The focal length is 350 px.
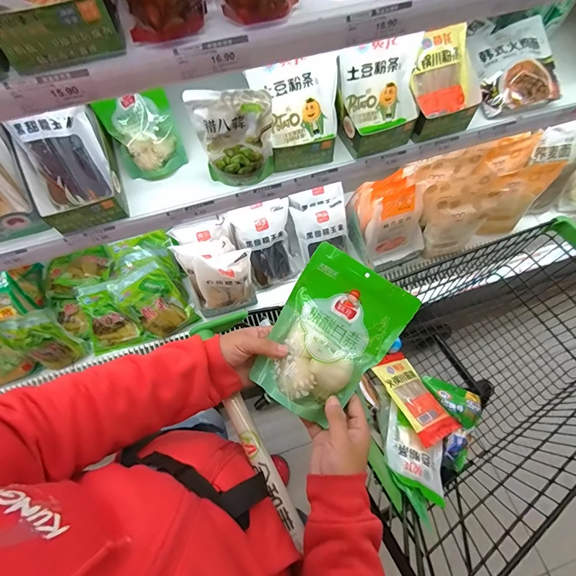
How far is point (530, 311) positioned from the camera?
970 millimetres

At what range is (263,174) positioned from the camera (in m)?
0.744

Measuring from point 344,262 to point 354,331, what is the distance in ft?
0.295

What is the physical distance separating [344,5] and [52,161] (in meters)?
0.561

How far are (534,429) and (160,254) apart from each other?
1.017 meters

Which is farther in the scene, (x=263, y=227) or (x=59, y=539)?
(x=263, y=227)

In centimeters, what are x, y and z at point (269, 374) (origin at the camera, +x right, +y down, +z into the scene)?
(-2.3, 10.9, 44.9)

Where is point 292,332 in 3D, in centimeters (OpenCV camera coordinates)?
(0.6, 5.8, 46.1)

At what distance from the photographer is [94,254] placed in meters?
1.016

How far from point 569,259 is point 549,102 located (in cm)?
36.5

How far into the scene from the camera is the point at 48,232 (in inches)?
27.45

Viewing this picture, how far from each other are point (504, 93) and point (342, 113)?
39.5 centimetres

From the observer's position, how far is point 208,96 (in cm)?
58.8

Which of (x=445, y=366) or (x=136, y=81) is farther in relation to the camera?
(x=445, y=366)

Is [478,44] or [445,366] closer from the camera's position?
[478,44]

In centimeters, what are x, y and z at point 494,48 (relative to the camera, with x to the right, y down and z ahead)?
(46.7, -54.2, 79.7)

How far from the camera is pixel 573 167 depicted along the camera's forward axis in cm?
102.9

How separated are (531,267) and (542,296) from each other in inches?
3.20

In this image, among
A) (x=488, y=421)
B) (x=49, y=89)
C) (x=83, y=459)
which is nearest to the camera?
(x=83, y=459)

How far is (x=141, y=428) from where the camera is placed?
40.0 centimetres

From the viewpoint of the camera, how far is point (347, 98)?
0.714 metres

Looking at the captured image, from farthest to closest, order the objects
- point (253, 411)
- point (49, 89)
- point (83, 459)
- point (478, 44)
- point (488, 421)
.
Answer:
point (253, 411) → point (488, 421) → point (478, 44) → point (49, 89) → point (83, 459)

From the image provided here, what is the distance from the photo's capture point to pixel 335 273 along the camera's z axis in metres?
0.461
